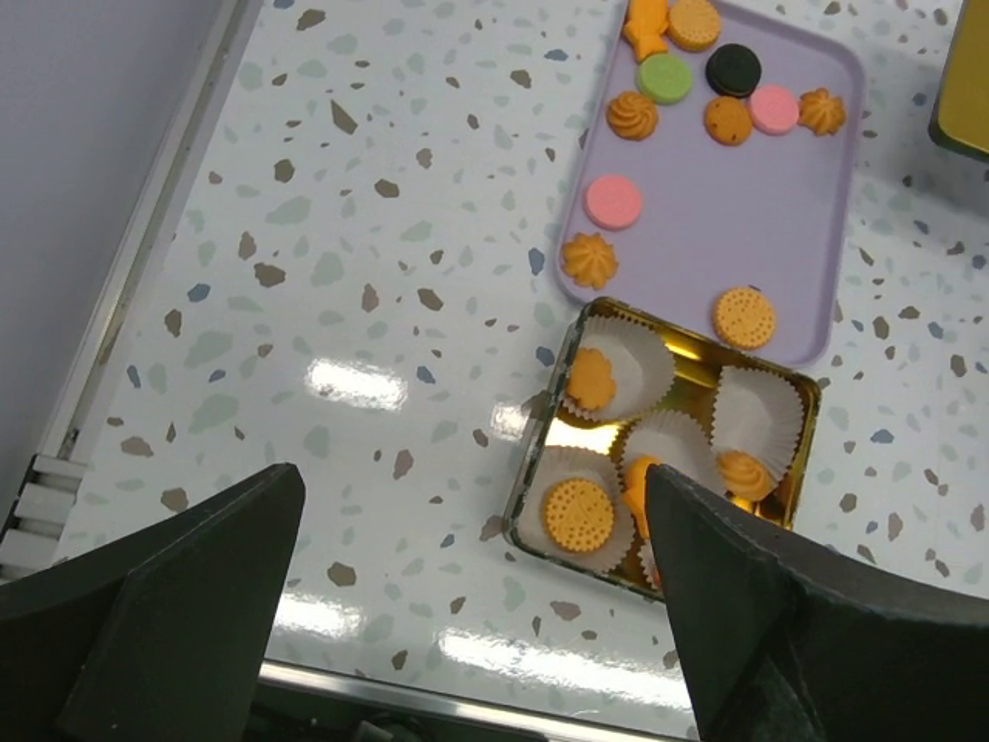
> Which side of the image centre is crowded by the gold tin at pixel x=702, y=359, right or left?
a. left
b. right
b. right
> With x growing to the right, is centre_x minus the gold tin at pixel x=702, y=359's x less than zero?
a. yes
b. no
a. yes
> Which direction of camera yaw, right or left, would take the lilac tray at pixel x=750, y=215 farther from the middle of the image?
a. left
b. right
a. left
